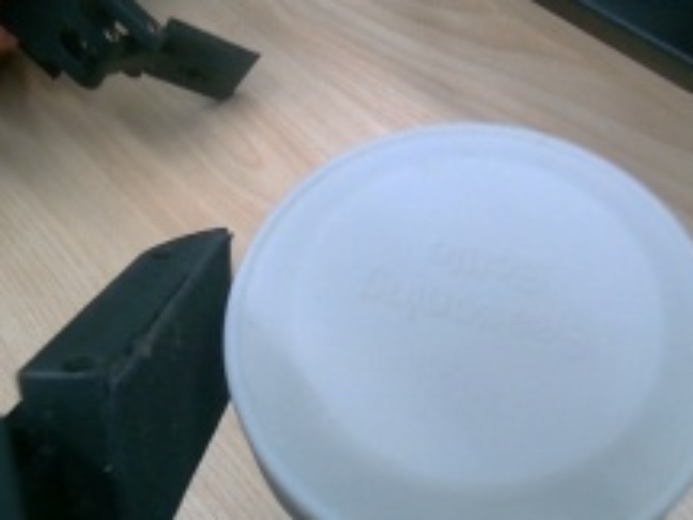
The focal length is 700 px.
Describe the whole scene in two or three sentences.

A container with a round white lid stands on a light wood-grain surface, seen close up from above. A black gripper finger is beside it on the left, and another black mechanical part is at the upper left. The edge of a dark object shows in the upper right corner.

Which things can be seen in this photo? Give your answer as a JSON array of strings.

["round white lid on a container", "black gripper finger", "black mechanical part", "wood-grain surface", "dark object at the upper right corner"]

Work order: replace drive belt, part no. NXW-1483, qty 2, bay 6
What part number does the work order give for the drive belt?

The part number for the drive belt is NXW-1483.

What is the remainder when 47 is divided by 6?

The remainder is 5, because 6 times 7 is 42.

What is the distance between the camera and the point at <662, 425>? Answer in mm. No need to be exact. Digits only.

65

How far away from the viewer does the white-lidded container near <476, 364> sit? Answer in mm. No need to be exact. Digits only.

71

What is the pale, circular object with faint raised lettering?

A container's white lid

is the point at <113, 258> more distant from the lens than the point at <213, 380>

Yes.

